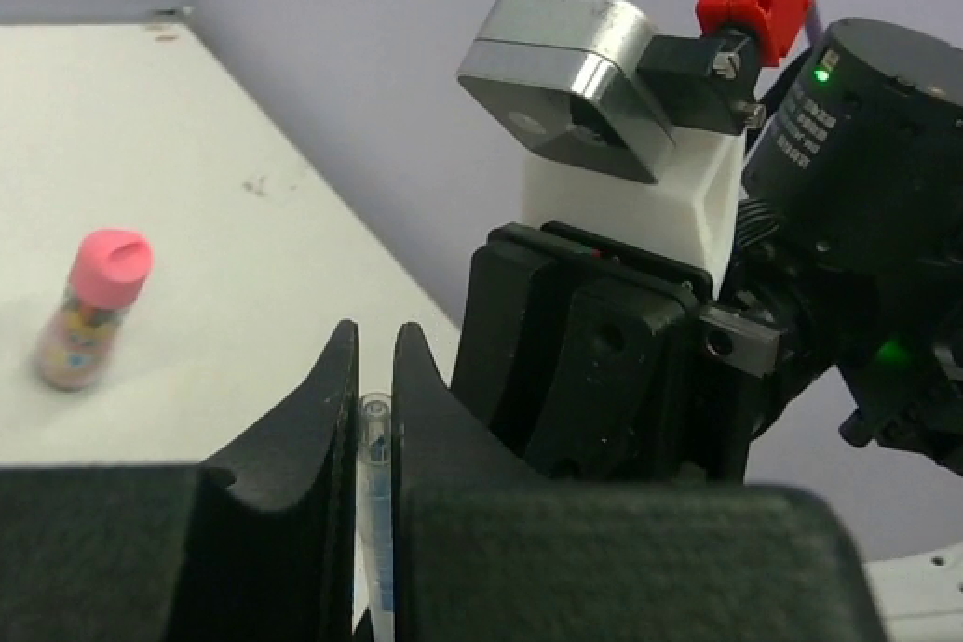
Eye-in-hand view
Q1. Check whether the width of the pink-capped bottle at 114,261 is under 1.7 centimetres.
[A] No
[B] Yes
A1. [A]

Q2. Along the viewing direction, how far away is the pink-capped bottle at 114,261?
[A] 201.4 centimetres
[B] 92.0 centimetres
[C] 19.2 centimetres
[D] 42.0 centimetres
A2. [D]

